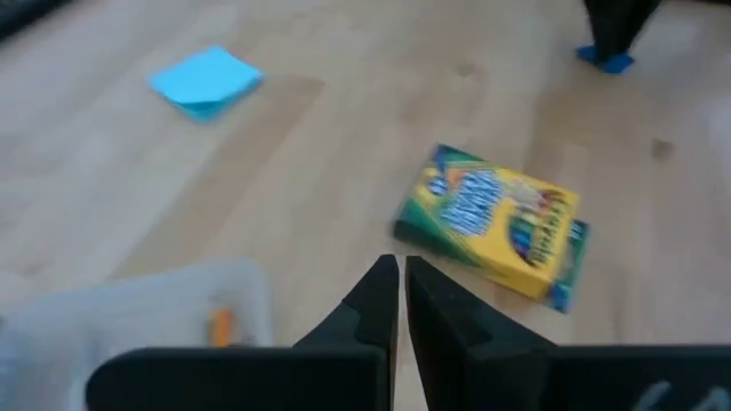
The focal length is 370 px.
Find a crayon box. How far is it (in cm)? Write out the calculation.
Pixel: (493, 224)
Edges: (416, 183), (580, 258)
Size in the image = √((580 - 416)² + (258 - 183)²) = 180 px
Actual size ≈ 11.9 cm
Distance from the camera = focal length · actual size / size in the image = 370 · 11.9 / 180 = 24.5 cm
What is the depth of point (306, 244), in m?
0.251
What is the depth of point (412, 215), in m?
0.233
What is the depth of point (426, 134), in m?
0.307
